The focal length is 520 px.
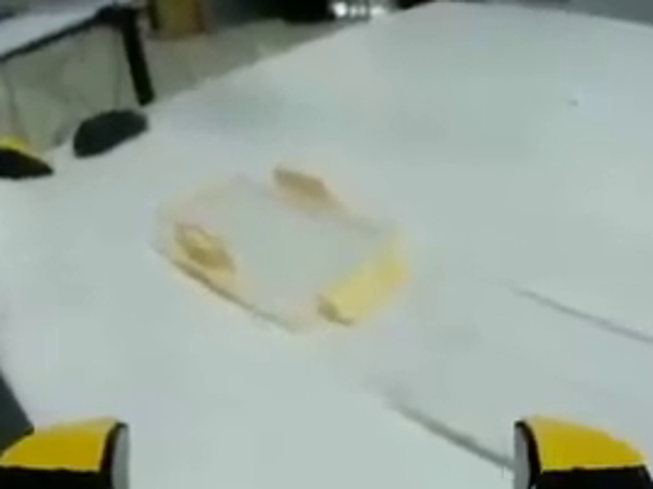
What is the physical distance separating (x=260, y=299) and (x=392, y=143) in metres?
0.243

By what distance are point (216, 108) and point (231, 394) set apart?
462 millimetres

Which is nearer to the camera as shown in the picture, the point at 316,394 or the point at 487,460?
the point at 487,460

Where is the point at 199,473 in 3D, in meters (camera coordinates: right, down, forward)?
(-0.058, 0.109, 0.223)

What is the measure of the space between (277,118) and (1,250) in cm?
33.6

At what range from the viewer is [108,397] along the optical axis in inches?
10.34

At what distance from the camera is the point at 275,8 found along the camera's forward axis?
491.8cm

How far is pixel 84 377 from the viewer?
0.275 meters

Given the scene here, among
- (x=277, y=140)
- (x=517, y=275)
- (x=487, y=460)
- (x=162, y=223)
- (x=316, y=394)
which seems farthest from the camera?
(x=277, y=140)

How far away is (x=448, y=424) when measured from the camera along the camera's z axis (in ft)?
0.762

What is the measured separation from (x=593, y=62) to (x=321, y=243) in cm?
57.9

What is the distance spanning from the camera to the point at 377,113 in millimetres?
560

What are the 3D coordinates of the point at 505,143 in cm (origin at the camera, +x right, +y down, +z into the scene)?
(17.3, -9.5, 47.2)

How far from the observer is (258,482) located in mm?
217

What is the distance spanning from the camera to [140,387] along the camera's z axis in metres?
0.269

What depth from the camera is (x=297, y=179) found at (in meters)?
0.392

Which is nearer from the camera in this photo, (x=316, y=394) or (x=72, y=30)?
(x=316, y=394)
